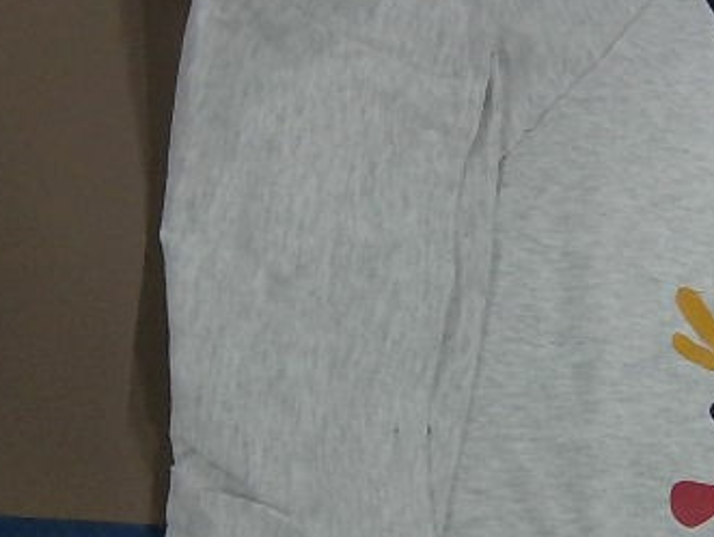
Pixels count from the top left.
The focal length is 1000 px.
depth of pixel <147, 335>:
0.298 m
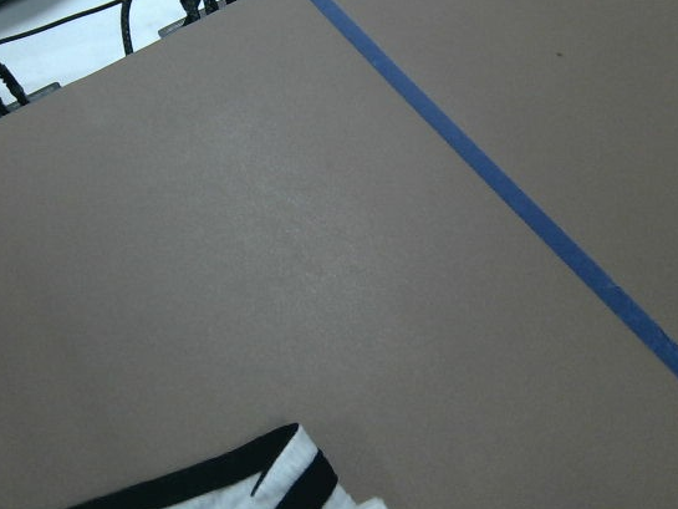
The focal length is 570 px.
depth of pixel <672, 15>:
0.311 m
